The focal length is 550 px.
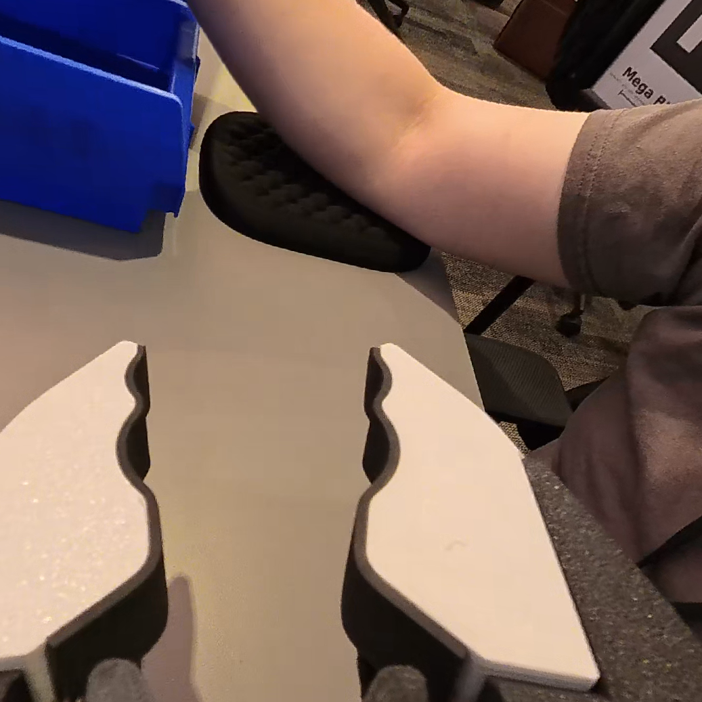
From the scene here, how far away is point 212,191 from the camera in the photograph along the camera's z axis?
366 millimetres

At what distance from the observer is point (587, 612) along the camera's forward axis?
0.236 ft

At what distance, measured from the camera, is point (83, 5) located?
383mm

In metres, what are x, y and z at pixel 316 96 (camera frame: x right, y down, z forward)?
(-0.029, -0.169, 0.376)

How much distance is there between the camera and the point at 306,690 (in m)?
0.229

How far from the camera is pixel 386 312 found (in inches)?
15.64

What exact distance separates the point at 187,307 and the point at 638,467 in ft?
0.955

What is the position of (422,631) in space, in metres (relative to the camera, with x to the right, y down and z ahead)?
(0.008, 0.034, 0.066)

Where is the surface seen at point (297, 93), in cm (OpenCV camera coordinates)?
(-4.1, -17.1, 37.3)

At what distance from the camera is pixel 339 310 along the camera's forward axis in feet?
1.232

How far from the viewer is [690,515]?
334 millimetres

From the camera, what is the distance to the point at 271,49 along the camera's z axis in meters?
0.356

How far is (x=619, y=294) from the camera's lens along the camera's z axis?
408mm
